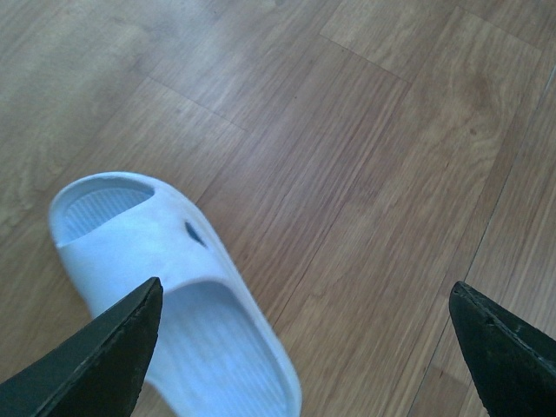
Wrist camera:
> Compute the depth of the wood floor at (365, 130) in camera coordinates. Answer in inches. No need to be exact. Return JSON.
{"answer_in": 13}
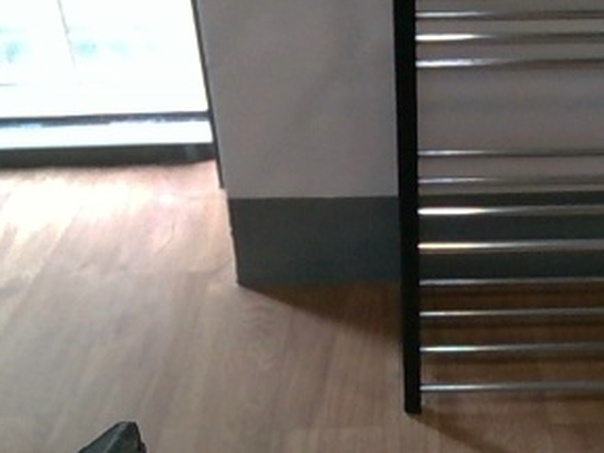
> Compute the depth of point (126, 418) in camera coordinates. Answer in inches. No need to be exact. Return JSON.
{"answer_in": 34}
